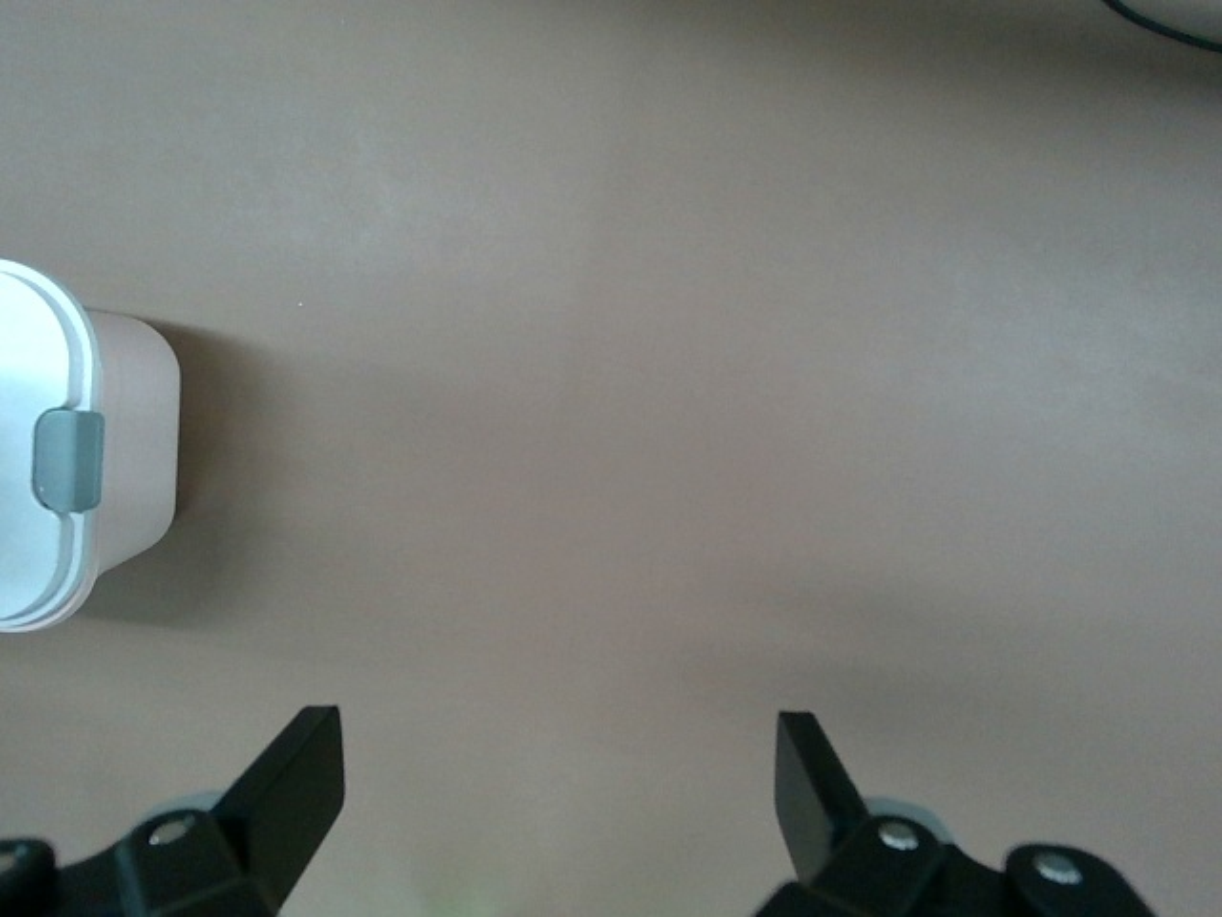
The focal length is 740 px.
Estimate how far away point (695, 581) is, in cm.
63.1
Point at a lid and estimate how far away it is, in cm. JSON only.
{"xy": [52, 425], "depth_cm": 45.6}
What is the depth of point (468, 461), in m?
0.621
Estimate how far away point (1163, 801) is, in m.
0.649
